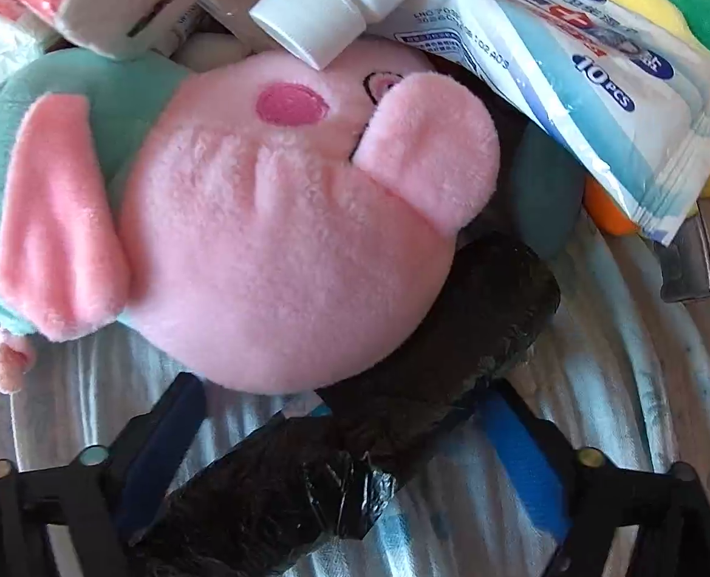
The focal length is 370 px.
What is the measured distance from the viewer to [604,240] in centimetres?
15.5

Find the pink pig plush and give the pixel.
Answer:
(279, 243)

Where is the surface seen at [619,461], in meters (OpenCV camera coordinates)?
(0.112, 0.074, 0.116)

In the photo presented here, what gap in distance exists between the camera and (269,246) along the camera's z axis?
75 millimetres

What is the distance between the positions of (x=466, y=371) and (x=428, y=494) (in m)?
0.053

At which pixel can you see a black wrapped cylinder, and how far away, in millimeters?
(341, 449), 80 millimeters

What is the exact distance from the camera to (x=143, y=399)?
0.122m

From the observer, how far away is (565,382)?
131 millimetres

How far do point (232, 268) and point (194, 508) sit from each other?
57 millimetres

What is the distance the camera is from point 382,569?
103mm

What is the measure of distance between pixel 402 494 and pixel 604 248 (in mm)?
144

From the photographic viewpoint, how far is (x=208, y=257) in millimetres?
75

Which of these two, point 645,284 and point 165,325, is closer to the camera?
point 165,325

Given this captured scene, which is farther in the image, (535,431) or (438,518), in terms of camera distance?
(438,518)

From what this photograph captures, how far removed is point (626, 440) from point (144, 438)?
0.576ft

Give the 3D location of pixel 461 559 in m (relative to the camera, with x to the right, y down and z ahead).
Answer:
(0.039, 0.097, 0.105)

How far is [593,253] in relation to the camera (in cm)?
15.3

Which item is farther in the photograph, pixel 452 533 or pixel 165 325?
pixel 452 533

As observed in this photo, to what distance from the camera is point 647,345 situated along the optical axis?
0.447 ft
